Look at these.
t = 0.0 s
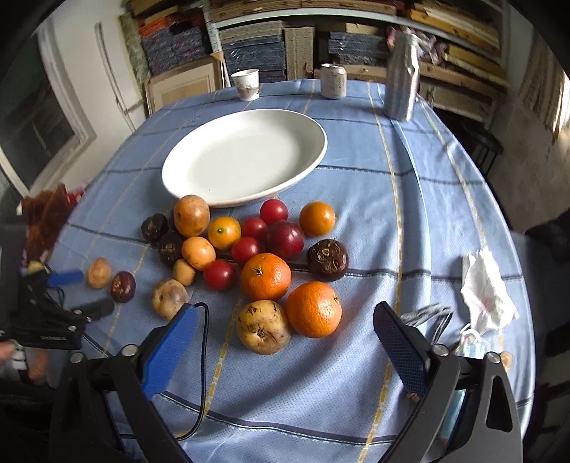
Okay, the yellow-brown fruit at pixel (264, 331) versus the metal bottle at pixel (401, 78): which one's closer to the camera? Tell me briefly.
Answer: Pretty sure it's the yellow-brown fruit.
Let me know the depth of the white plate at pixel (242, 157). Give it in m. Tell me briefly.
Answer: 0.325 m, roughly.
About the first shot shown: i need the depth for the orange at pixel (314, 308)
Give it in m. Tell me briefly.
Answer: Roughly 0.155 m from the viewpoint.
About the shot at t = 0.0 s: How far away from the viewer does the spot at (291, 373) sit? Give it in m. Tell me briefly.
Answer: Looks like 0.163 m.
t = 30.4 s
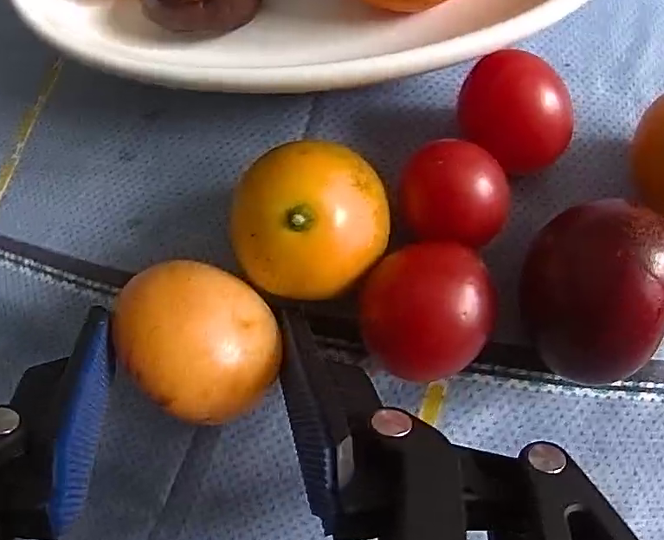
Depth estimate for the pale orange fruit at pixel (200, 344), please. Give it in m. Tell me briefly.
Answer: That's 0.101 m.
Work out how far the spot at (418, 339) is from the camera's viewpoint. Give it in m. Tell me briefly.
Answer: Roughly 0.107 m from the viewpoint.
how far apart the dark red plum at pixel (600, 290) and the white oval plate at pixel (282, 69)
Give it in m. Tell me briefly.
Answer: I'd say 0.083 m.
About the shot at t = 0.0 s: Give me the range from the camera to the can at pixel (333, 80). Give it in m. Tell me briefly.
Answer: Estimated at 0.408 m.
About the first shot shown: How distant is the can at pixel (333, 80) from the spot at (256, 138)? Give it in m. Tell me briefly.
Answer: Around 0.265 m, point to point.
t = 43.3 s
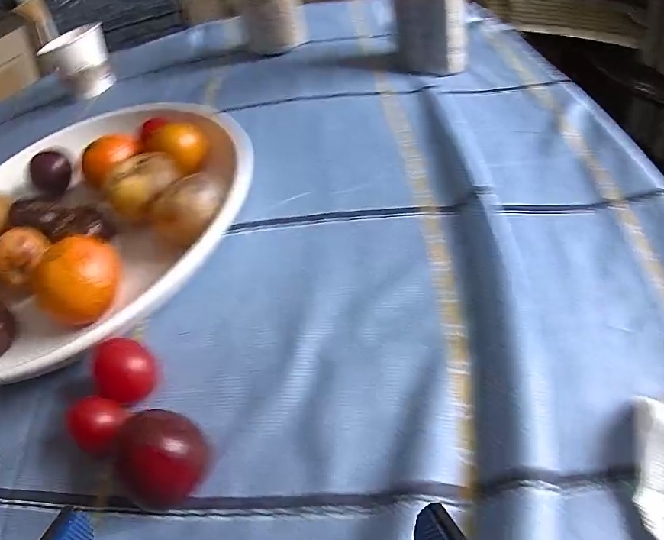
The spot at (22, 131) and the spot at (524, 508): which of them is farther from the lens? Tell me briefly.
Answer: The farther one is the spot at (22, 131).
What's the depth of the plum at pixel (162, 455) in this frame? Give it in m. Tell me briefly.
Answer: Its depth is about 0.148 m.
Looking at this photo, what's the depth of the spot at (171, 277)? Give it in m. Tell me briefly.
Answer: It's 0.200 m away.
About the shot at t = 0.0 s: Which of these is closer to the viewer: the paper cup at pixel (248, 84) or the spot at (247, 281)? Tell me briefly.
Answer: The closer one is the spot at (247, 281).
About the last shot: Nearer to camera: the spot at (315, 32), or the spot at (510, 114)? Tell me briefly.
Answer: Closer: the spot at (510, 114)
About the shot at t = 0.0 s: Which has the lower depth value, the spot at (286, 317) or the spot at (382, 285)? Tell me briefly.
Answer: Should be the spot at (286, 317).
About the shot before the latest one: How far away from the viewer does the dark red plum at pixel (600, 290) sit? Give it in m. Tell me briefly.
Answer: The depth is 0.097 m.
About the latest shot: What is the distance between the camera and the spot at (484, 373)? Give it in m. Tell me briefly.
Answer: Depth: 0.193 m.
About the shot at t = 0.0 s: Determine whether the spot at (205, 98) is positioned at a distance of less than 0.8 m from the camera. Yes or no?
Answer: yes
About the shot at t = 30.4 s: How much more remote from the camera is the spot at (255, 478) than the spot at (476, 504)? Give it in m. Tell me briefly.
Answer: It's 0.047 m farther away.
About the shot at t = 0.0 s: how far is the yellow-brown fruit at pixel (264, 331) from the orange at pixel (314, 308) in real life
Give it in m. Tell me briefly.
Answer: Approximately 0.042 m.
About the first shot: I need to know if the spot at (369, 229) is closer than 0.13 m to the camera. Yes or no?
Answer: no
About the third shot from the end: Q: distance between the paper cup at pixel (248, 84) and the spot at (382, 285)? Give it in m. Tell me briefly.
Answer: Best guess: 0.555 m.
